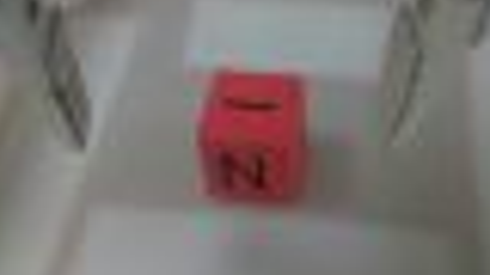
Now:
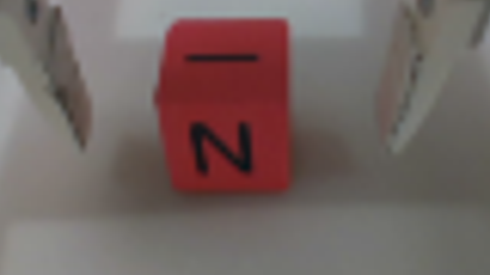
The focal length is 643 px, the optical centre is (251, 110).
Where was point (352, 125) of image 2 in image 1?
[354, 157]
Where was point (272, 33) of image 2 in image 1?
[291, 87]
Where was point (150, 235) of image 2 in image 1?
[187, 228]
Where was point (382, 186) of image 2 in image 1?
[368, 210]
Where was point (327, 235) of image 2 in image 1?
[318, 244]
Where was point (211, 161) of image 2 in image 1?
[235, 180]
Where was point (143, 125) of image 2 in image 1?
[193, 140]
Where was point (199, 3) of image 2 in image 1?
[249, 37]
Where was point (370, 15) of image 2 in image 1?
[389, 61]
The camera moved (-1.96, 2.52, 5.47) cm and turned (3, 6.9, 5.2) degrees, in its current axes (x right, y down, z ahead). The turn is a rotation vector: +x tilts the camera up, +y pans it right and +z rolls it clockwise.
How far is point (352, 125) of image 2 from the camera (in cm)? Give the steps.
In image 1: (354, 157)
Lens distortion: small
Corrected for the turn = (354, 157) rotated by (-3, -6.9, -5.2) degrees = (281, 184)
Disparity in x = 281 − 352 = -71 px
Pixels from centre = 281 − 251 = 30 px
Depth = (focal length × move right − pixels from centre × move ahead) / disparity = (643 × (-1.96) − 30 × 5.47) / (-71) = (-1260.28 − 164.1) / (-71) = -1424.38 / (-71) = 20.1 cm
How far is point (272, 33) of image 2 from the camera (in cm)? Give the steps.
In image 1: (291, 87)
Lens distortion: small
Corrected for the turn = (291, 87) rotated by (-3, -6.9, -5.2) degrees = (213, 121)
Disparity in y = 121 − 33 = 88 px
Pixels from centre = 121 − 110 = 11 px
Depth = (focal length × move down − pixels from centre × move ahead) / disparity = (643 × 2.52 − 11 × 5.47) / 88 = (1620.36 − 60.17) / 88 = 1560.19 / 88 = 17.7 cm
